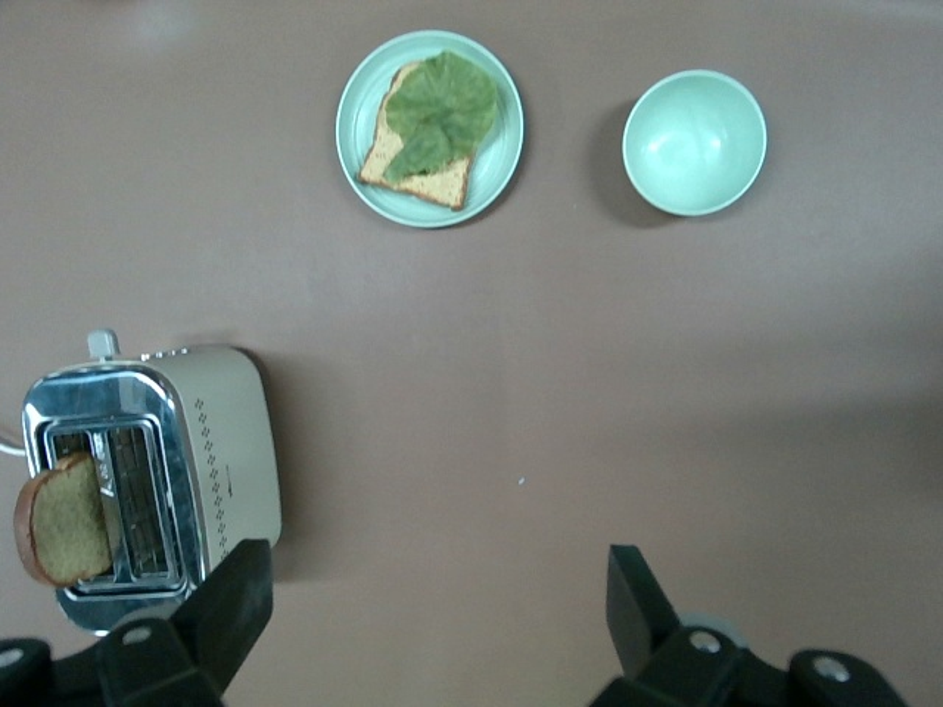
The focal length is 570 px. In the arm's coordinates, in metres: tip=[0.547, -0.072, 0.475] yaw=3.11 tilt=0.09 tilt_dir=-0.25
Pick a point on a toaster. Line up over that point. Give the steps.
Toaster: pixel (171, 426)
Where the gripper would land: (506, 386)
Gap right in the picture ≈ -0.282 m
Gap up in the picture ≈ -0.012 m
Picture right, in the arm's axes = (cos(yaw), sin(yaw)) = (cos(3.11), sin(3.11)) = (-1.000, 0.032)
Picture up, in the arm's axes = (-sin(yaw), cos(yaw)) = (-0.032, -1.000)
Move = gap right × picture right + gap up × picture up = -0.282 × (-1.000, 0.032) + (-0.012) × (-0.032, -1.000) = (0.282, 0.003) m
Goal = tip + move = (0.547, -0.072) + (0.282, 0.003) = (0.829, -0.069) m
Distance to move = √(0.282² + 0.003²) = 0.282 m
Lined up already (within 0.02 m)? 0.282 ≥ 0.02, so no
